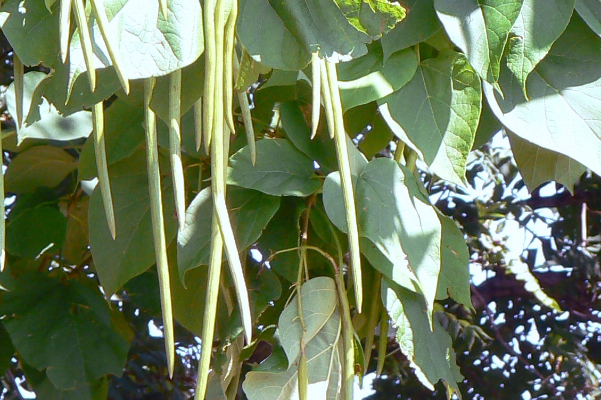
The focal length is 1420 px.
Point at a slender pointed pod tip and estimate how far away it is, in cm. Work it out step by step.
Position in the image: (158, 221)
Endpoints: (147, 81), (172, 372)
Apparent size = √((172 − 147)² + (372 − 81)²) = 292 px
Actual size ≈ 23.5 cm
Depth = focal length × actual size ÷ apparent size = 1420 × 23.5 ÷ 292 = 114.3 cm
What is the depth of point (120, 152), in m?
1.56
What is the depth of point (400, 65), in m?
1.37
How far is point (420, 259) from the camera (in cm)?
133.7
